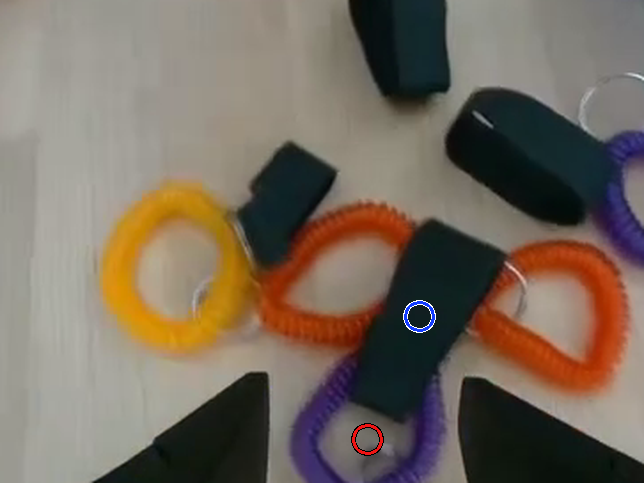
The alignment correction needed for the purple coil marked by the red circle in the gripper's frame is 1 cm right and 5 cm down.
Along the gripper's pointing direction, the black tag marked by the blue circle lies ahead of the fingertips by 7 cm.
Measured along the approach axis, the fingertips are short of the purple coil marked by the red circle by 7 cm.
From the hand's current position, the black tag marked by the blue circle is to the right.
